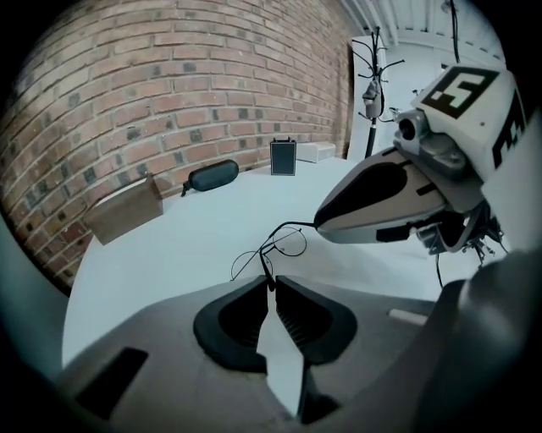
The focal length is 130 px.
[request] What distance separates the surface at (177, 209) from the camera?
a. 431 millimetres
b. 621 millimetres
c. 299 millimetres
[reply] c. 299 millimetres
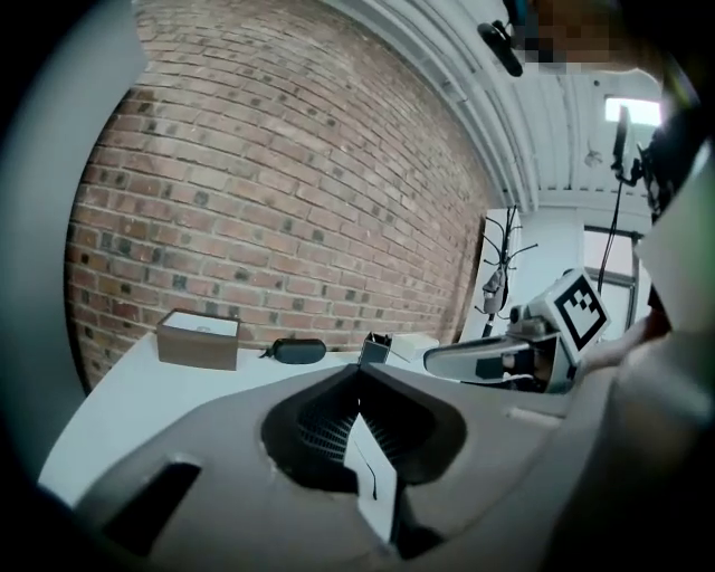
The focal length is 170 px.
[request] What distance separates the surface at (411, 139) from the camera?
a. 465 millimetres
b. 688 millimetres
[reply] b. 688 millimetres
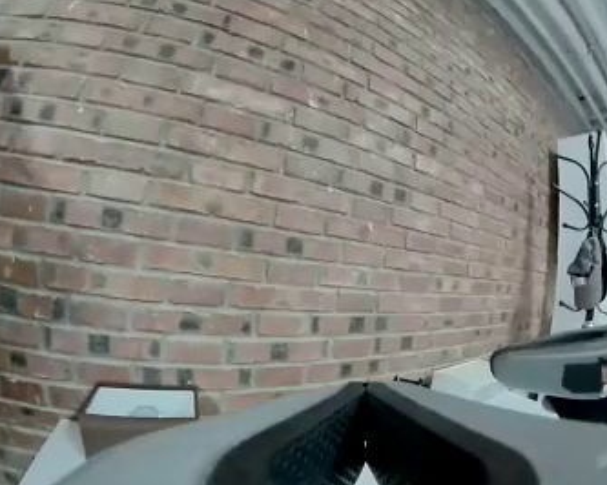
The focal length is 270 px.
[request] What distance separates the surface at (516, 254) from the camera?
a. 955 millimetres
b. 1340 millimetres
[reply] a. 955 millimetres
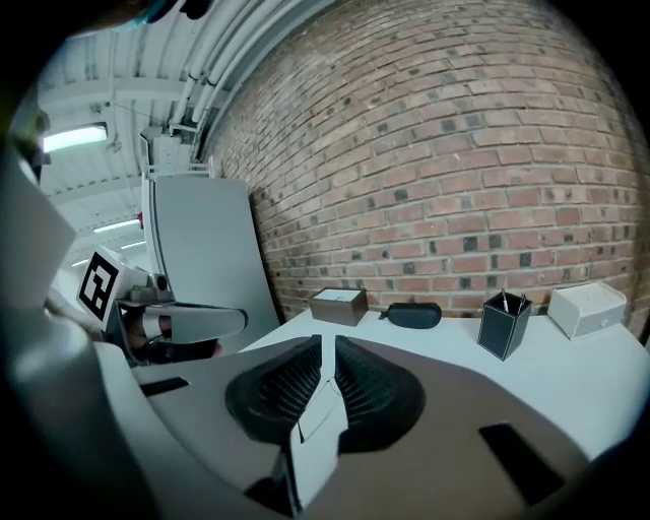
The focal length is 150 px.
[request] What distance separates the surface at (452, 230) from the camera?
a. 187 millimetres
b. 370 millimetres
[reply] b. 370 millimetres
